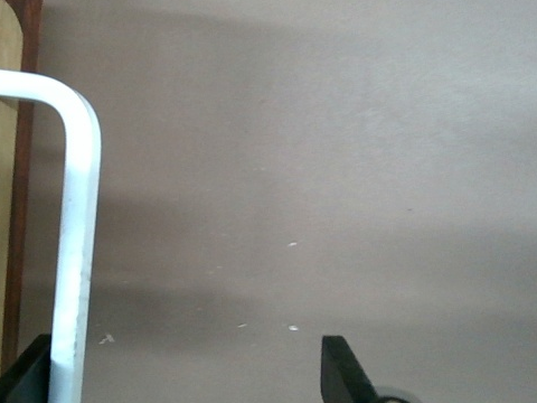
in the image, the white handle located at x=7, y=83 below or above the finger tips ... Above.
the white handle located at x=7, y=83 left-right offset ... 0.054 m left.
